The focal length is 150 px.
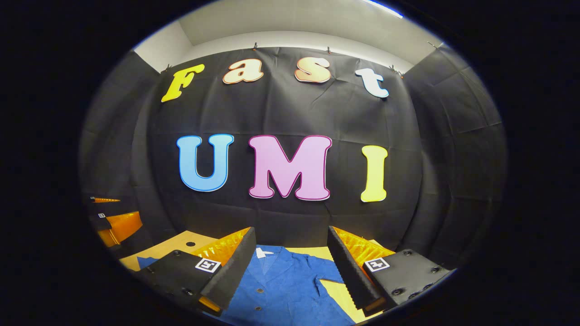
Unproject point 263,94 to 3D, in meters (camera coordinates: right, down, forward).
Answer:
(-0.139, -0.408, 0.628)

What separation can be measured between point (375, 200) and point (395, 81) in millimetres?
929

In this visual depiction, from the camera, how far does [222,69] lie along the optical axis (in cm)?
61.1

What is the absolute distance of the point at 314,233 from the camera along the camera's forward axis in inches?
25.22

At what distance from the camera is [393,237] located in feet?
2.14

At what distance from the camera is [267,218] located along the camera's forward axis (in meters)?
0.64

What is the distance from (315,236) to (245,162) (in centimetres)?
52.7

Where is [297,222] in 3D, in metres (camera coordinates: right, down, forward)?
(0.028, 0.298, 0.636)

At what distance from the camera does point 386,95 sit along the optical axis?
2.127 ft

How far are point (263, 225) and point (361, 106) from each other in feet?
2.78

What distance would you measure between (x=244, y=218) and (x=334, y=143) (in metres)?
0.58

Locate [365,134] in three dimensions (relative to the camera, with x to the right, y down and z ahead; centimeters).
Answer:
(36.7, -18.3, 63.6)

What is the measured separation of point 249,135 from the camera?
2.064 ft

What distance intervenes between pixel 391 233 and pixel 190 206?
119.8 centimetres

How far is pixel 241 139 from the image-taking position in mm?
628

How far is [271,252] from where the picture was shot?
57.4 cm

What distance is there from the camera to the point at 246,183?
63.1 cm

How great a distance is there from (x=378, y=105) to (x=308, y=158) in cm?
54.9
